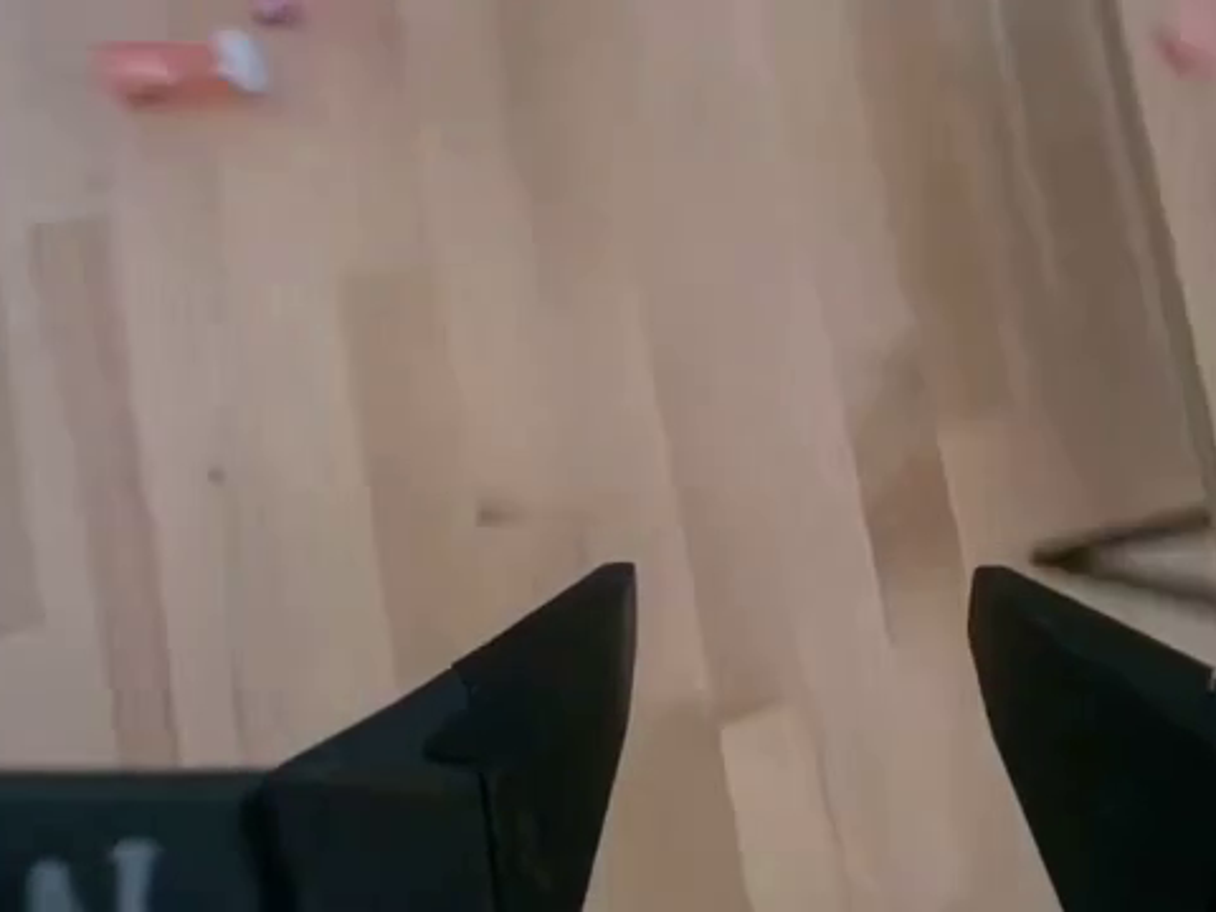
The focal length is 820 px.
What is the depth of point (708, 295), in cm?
42.0
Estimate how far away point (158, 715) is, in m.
0.357
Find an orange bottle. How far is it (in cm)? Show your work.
Pixel: (153, 72)
Edge pixels: (98, 76), (262, 60)
Size in pixels = sqrt((262 - 98)^2 + (76 - 60)^2) = 165 px
Real size ≈ 7.4 cm
Depth = focal length * real size / size in pixels = 820 * 7.4 / 165 = 36.8 cm
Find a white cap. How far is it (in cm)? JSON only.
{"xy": [241, 64], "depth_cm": 38.3}
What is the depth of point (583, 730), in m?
0.078
